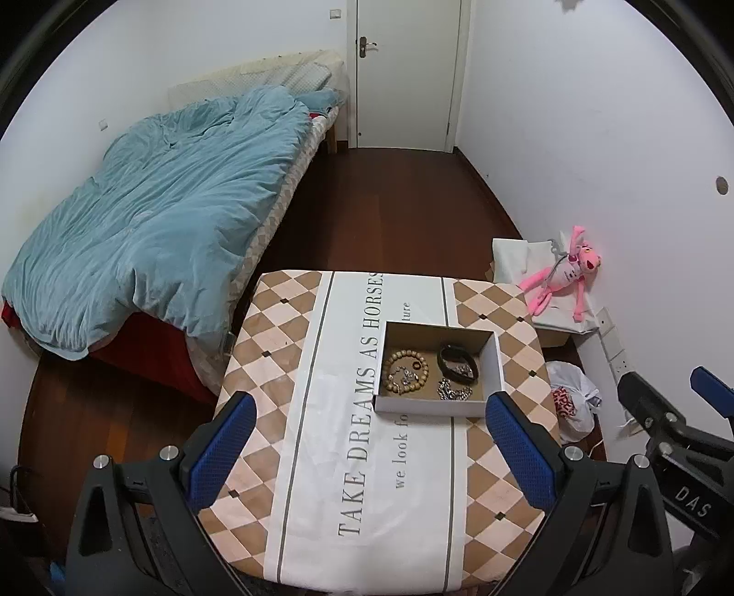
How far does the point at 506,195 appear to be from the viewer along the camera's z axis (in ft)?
4.575

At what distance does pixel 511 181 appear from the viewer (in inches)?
51.37

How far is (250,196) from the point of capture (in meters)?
0.600

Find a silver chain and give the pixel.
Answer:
(453,392)

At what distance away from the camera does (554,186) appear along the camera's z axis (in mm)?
927

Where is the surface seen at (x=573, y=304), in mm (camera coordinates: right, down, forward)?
(742, -24, 826)

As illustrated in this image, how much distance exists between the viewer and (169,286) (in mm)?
397

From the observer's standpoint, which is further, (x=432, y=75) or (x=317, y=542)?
(x=432, y=75)

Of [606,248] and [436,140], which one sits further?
[436,140]

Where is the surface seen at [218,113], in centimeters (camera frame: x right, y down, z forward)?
(-94.0, -123.7, 124.7)

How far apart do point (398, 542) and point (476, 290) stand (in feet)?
1.560

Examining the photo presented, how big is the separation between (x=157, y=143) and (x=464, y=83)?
90.07 inches

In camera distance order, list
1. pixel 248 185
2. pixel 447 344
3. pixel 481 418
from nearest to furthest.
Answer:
pixel 481 418, pixel 447 344, pixel 248 185

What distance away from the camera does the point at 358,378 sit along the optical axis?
1.414 feet

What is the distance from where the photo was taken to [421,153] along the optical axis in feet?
6.985

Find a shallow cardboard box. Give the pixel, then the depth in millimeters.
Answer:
(498, 362), 371 millimeters

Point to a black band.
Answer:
(455,362)

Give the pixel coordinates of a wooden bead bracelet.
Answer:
(405,370)

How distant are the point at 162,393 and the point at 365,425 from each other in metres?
0.888

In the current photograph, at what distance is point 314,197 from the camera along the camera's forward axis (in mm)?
1602

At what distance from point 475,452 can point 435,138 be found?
8.030 ft
